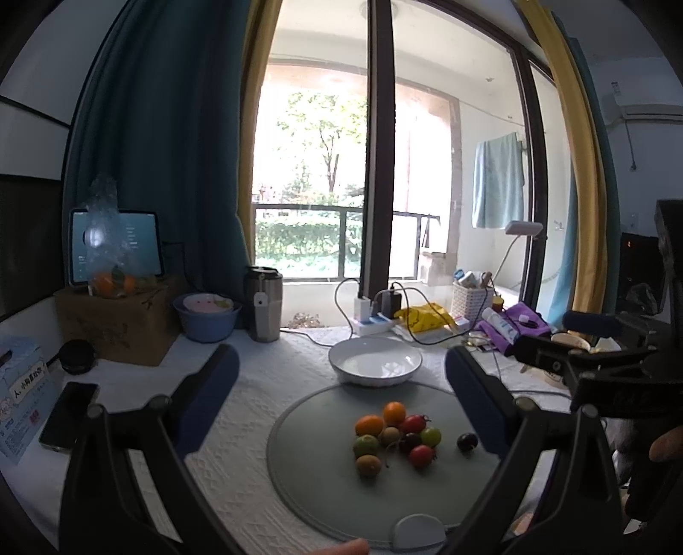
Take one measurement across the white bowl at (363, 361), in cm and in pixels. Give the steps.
Physical span ≈ 17.4 cm
Edges: (329, 360), (421, 363)
Span in pixels = √((421 - 329)² + (363 - 360)²) = 92 px
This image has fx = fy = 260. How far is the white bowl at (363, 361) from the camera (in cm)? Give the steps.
Depth = focal length × physical span / span in pixels = 260 × 17.4 / 92 = 49.2 cm
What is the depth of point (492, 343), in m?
0.540
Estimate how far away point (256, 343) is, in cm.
55.9
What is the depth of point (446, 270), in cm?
236.2
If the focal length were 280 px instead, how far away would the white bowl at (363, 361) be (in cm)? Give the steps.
Depth = focal length × physical span / span in pixels = 280 × 17.4 / 92 = 53.0 cm
